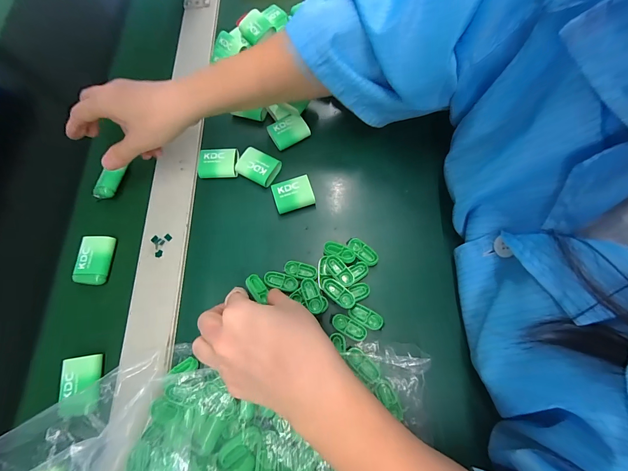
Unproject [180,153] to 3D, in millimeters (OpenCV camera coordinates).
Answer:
(-163, -100, 356)

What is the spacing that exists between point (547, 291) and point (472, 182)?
0.360 ft

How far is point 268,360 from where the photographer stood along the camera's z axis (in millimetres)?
191

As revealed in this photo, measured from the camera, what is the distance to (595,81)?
0.536 ft

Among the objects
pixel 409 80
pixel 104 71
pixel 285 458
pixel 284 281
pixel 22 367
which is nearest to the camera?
pixel 285 458

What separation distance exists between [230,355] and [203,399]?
0.076m

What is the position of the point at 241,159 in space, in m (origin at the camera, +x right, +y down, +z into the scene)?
(-0.082, -0.086, 0.328)

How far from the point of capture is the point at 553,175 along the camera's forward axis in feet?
0.693

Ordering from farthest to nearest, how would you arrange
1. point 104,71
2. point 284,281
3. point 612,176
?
1. point 104,71
2. point 284,281
3. point 612,176

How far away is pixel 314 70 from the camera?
267 mm

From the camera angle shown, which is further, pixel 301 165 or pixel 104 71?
pixel 104 71

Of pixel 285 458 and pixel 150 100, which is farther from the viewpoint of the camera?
pixel 150 100

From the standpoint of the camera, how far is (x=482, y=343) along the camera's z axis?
0.232m

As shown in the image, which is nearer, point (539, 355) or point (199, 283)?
point (539, 355)

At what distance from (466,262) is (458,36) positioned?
7.20 inches

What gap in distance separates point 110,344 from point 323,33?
0.378 metres

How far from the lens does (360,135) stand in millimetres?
351

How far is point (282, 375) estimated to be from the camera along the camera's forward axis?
0.185 m

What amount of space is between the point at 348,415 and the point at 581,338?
15.2 centimetres

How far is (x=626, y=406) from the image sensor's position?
0.457 feet

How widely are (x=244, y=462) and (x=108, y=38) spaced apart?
1.480 meters

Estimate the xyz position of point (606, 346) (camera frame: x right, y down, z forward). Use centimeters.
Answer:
(17.1, 6.5, 16.9)

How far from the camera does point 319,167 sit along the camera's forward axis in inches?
13.20
